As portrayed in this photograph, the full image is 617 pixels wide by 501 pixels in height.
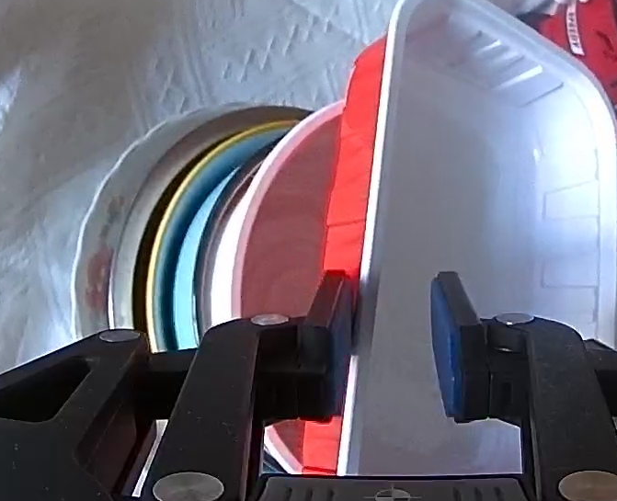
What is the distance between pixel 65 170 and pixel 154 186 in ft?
0.187

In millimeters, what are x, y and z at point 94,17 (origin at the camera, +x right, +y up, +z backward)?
(-99, 101, -288)

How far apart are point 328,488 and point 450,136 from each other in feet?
0.511

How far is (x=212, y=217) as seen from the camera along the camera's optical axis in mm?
231

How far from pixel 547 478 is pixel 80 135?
0.262 m

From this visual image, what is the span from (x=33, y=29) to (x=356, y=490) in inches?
9.94

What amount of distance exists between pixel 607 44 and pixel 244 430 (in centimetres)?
42.3

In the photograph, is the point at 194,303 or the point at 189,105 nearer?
the point at 194,303

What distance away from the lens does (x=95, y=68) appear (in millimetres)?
290

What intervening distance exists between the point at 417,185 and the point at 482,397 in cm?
10.1

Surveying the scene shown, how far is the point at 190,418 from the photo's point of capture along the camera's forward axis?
7.8 centimetres

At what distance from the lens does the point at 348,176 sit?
0.540 feet

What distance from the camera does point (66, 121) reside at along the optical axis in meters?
0.280

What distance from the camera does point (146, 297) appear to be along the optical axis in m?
0.232

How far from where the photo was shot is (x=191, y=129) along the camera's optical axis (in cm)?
26.6

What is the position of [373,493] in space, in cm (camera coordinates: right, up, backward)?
(0.6, -2.5, -6.6)

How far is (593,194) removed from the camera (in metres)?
0.222

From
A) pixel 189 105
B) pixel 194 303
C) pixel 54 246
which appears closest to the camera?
pixel 194 303

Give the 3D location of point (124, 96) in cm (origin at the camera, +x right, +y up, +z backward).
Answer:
(-8.6, 6.8, -30.4)

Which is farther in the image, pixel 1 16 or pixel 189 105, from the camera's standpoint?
pixel 189 105

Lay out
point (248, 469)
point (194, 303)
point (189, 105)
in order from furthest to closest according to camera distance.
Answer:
point (189, 105) → point (194, 303) → point (248, 469)

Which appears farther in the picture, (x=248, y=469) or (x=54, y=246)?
(x=54, y=246)

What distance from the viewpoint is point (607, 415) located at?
0.073 meters
